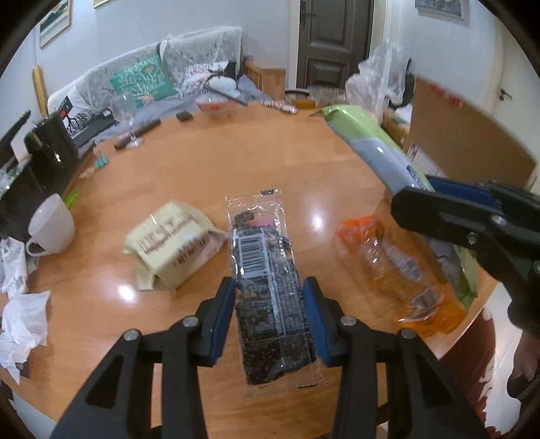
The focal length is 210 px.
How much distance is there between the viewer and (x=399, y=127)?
33.3cm

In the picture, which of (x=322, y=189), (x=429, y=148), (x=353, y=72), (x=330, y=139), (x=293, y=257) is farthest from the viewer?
(x=353, y=72)

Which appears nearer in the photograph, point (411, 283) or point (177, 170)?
point (411, 283)

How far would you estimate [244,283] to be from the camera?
0.126 m

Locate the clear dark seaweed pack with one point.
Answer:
(267, 267)

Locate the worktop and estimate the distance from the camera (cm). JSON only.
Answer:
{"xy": [236, 162], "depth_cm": 32.0}

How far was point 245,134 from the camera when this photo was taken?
393 millimetres

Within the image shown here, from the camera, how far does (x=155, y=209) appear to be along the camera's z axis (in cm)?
25.2

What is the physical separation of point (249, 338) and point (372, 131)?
127 mm

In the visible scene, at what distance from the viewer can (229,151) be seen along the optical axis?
0.343m

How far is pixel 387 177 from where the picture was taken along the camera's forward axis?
3.22 inches

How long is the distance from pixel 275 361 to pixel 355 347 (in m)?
0.057

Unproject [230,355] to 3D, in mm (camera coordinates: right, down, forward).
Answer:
(-32, 104, 145)

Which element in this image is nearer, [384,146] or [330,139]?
[384,146]

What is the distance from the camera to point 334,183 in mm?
290

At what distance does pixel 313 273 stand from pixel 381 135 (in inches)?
5.69

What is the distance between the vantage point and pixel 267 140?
0.372m

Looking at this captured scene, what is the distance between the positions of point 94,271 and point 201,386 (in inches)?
7.43

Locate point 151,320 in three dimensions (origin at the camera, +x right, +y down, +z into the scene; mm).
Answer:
(-111, 87, 158)
